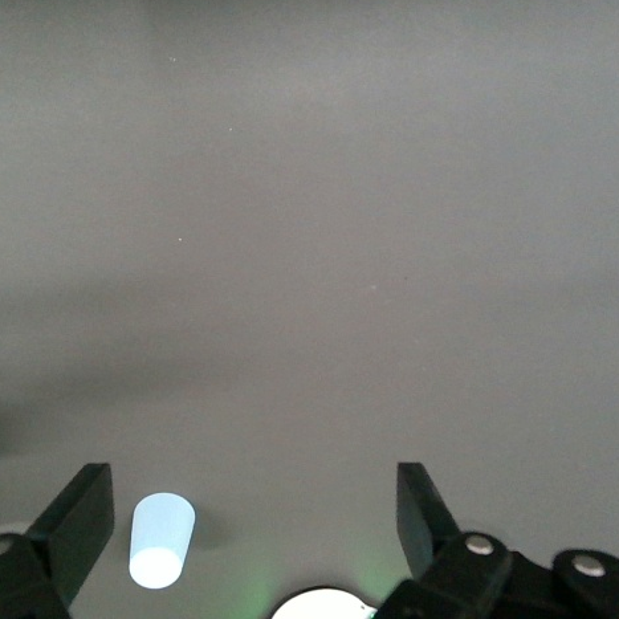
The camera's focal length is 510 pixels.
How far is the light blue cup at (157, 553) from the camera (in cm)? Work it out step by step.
Actual span ≈ 10.5 cm
Opposite edges: (152, 587), (168, 493)
Span in the image = √((168 − 152)² + (587 − 493)²) = 95 px
Distance from the camera = focal length × actual span ÷ span in the image = 510 × 10.5 ÷ 95 = 56.4 cm
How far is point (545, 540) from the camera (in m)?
0.718
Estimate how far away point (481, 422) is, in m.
0.643
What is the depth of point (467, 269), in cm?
57.6
